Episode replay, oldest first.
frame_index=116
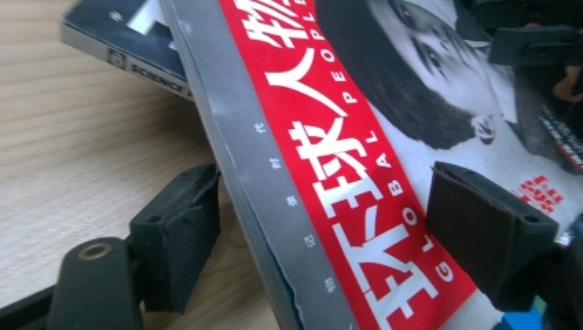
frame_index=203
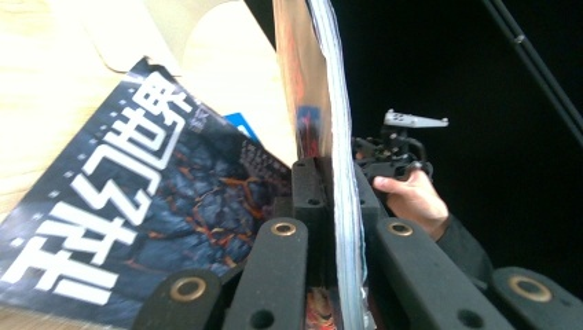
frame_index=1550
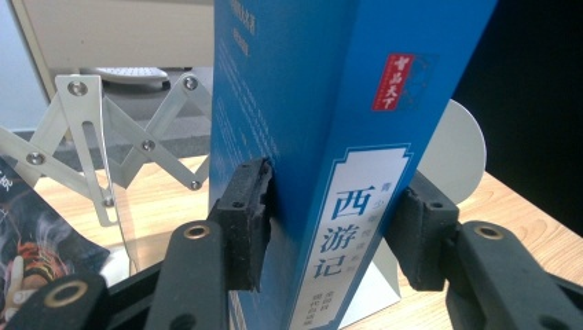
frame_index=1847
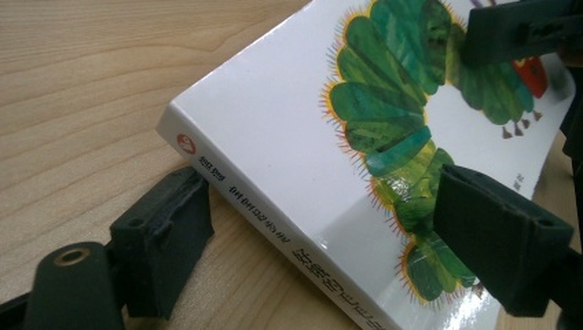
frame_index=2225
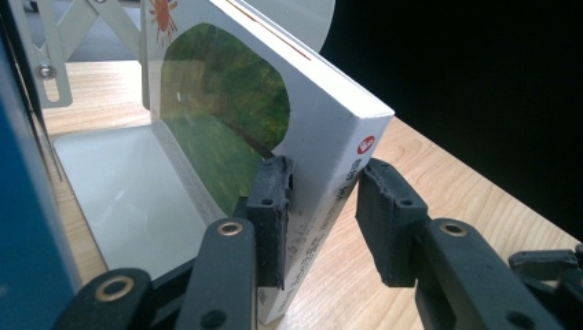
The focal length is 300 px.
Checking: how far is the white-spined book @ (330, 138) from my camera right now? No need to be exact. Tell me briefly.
Close to 80 millimetres.
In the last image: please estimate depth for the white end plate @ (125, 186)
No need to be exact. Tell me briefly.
It's roughly 195 millimetres from the lens.
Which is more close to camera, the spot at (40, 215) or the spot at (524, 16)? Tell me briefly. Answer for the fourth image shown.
The spot at (40, 215) is nearer the lens.
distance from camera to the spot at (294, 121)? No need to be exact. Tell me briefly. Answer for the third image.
Close to 72 millimetres.
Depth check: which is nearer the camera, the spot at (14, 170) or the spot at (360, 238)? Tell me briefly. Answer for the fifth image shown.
The spot at (14, 170) is closest.
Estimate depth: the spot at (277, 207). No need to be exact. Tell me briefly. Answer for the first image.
I'd say 70 millimetres.
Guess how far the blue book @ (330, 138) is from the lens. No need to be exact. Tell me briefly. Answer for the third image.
It's about 61 millimetres away.
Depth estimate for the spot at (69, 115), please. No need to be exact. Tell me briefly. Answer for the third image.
Estimated at 190 millimetres.
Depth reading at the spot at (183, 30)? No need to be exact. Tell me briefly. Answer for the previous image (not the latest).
The spot at (183, 30) sits about 153 millimetres away.
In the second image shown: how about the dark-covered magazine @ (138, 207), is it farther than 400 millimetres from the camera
No
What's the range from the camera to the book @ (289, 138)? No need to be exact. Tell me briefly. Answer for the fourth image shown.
Its depth is about 82 millimetres.
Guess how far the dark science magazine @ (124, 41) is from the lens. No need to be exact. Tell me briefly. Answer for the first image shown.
Estimated at 82 millimetres.
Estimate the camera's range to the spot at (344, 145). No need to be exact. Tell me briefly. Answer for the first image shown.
Depth: 87 millimetres.
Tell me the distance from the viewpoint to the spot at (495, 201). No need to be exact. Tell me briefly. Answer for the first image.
Approximately 69 millimetres.
